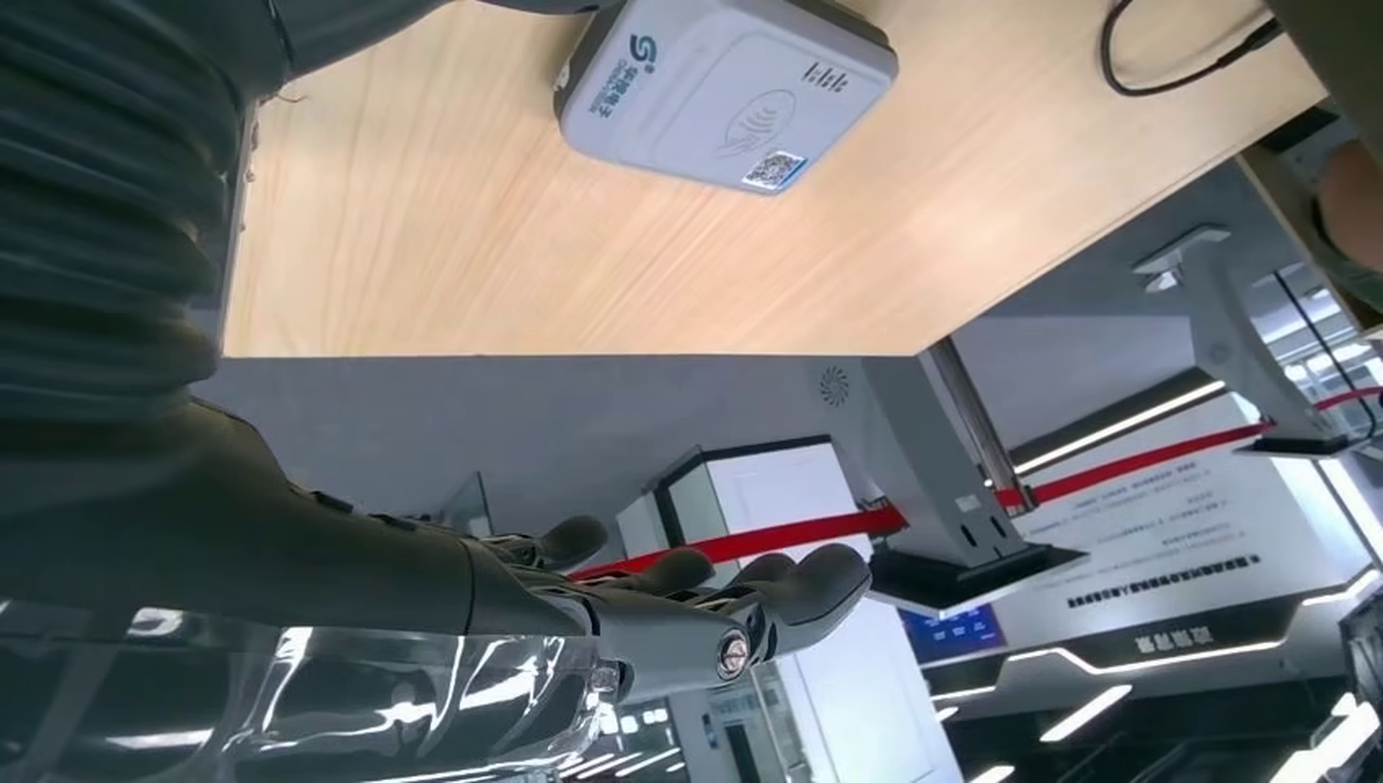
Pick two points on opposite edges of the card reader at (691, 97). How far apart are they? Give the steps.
Physical size ≈ 13.4 cm
Edges: (555, 97), (878, 97)
Size in pixels = 878 - 555 = 323 px
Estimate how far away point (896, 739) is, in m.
3.409
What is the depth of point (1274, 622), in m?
5.275
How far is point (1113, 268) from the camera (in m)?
3.087
